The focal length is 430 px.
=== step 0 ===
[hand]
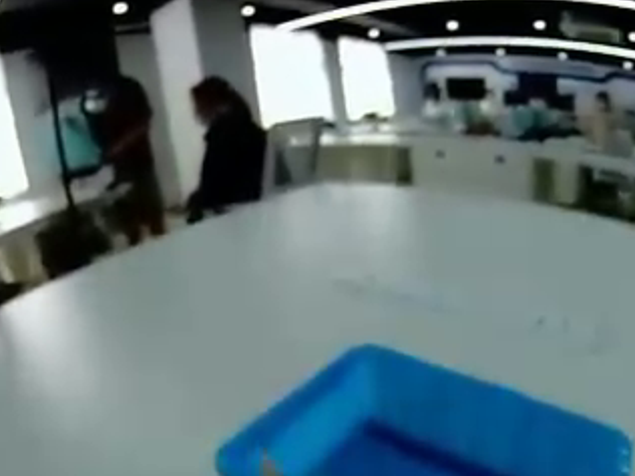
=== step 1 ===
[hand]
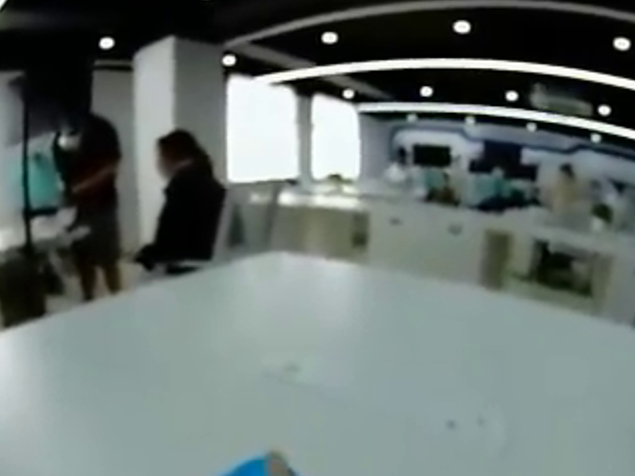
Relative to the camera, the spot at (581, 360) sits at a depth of 54 cm.
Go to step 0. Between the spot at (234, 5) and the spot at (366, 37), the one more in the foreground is the spot at (234, 5).
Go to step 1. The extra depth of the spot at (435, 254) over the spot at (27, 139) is 108 cm.
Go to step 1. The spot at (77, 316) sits 67 cm from the camera.
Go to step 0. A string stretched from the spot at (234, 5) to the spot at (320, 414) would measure 417 cm.
